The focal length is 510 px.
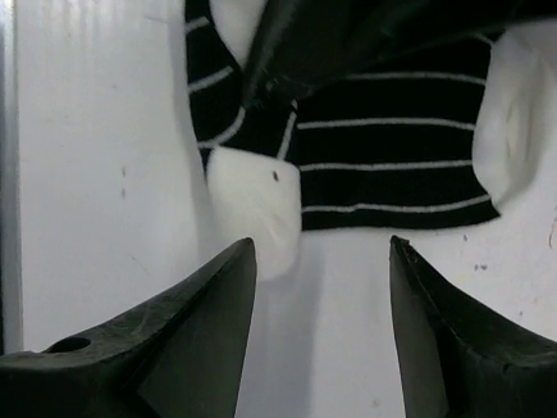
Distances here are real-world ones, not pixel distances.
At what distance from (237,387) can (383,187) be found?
9.4 cm

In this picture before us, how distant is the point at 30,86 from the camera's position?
0.174 m

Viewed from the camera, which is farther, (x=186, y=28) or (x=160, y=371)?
(x=186, y=28)

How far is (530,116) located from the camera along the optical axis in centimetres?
19.7

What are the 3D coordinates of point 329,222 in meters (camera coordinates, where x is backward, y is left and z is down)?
(-0.194, -0.020, 0.005)

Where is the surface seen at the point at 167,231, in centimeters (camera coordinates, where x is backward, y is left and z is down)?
(-19.1, 4.0, 0.8)

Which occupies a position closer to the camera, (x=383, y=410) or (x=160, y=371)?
(x=160, y=371)

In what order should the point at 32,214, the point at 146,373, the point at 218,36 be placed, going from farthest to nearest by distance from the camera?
the point at 32,214, the point at 218,36, the point at 146,373

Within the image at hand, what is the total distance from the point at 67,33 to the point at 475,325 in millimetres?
157

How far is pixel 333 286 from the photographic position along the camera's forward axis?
0.205 m

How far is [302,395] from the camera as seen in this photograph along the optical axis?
0.213 metres

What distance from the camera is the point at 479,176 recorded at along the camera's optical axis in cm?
19.8

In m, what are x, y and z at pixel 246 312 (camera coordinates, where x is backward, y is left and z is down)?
(-0.141, 0.008, 0.028)

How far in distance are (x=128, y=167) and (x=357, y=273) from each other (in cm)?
9.7

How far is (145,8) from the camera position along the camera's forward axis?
0.174m

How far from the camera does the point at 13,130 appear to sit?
0.176 meters

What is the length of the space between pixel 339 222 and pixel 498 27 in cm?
9.0

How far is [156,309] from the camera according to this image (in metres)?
0.098

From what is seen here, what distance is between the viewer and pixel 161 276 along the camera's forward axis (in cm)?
19.4

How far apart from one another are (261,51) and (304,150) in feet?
0.156

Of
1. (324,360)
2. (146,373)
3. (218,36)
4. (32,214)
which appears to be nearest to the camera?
(146,373)

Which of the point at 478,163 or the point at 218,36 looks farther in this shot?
the point at 478,163

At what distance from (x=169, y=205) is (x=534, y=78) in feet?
0.498
